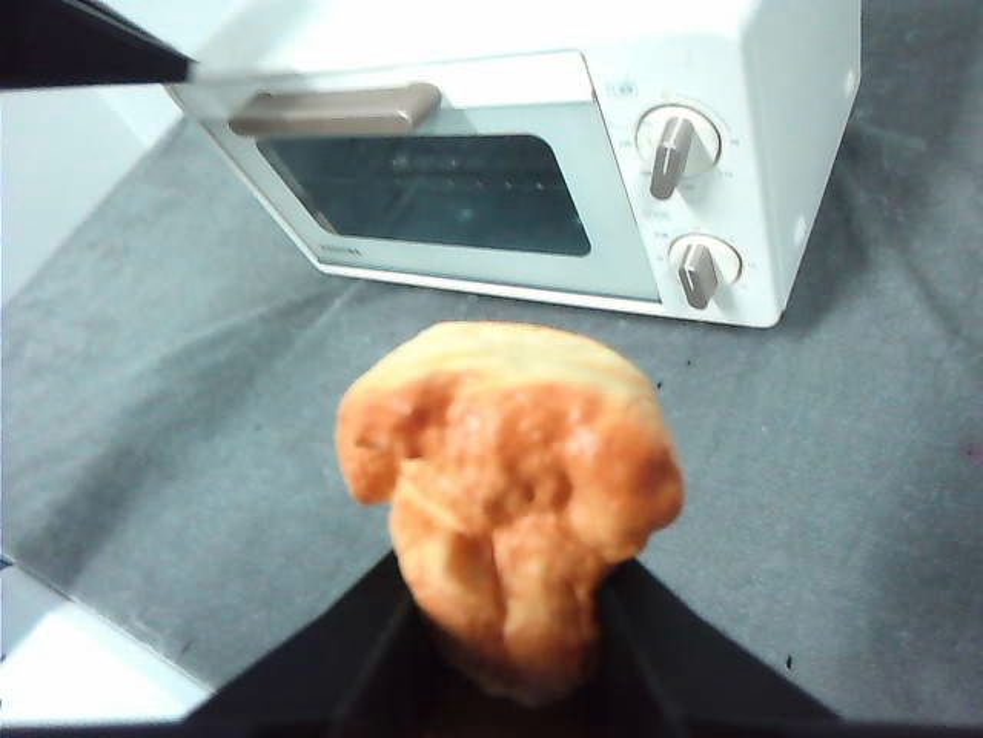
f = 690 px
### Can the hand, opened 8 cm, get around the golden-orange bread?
Yes

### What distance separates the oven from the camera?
Approx. 32.9 cm

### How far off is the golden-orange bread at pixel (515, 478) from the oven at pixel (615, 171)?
Approx. 27.3 cm

